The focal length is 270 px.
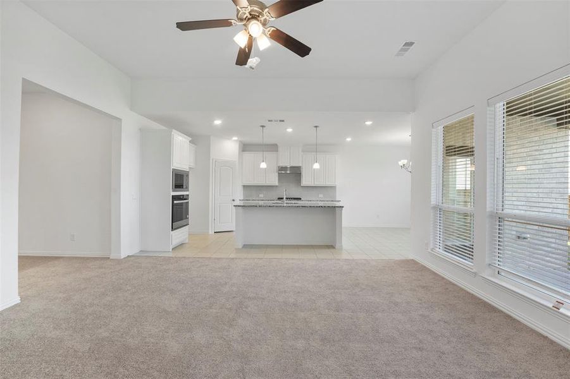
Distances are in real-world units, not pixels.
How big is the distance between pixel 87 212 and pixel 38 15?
113 inches

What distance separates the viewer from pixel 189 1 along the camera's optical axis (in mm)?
2768

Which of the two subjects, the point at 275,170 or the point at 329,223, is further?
the point at 275,170

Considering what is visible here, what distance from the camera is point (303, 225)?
18.8 feet

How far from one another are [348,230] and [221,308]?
19.0ft

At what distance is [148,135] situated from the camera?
512 centimetres

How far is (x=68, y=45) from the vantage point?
11.4 feet

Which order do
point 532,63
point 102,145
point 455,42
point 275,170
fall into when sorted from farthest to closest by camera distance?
point 275,170 > point 102,145 > point 455,42 > point 532,63

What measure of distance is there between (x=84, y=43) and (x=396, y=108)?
15.6 ft

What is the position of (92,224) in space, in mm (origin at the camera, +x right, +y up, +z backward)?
(-3254, -594, -4629)

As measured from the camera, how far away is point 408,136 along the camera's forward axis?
719 centimetres

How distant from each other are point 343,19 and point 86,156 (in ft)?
14.8

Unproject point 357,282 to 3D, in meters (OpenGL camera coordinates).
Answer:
(0.93, -1.19, -3.52)

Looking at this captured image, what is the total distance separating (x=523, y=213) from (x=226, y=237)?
224 inches

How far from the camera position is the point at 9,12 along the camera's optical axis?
2.71 m

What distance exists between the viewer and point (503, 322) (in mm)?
2471

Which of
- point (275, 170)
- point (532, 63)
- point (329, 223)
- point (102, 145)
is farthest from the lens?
point (275, 170)

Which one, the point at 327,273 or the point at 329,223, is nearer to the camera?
the point at 327,273

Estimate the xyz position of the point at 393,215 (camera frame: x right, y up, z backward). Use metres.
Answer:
(3.46, -0.84, -8.74)

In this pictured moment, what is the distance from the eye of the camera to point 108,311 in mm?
2631

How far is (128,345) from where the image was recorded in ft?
6.71

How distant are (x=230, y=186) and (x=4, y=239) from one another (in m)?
5.24

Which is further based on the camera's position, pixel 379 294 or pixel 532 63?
pixel 379 294
